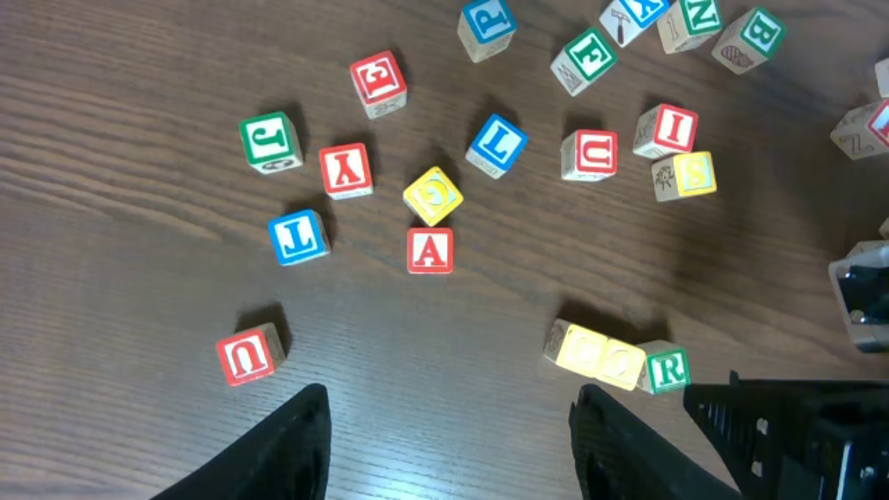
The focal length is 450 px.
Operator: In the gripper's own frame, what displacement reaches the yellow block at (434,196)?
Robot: 9 millimeters left / 29 millimeters down / 218 millimeters forward.
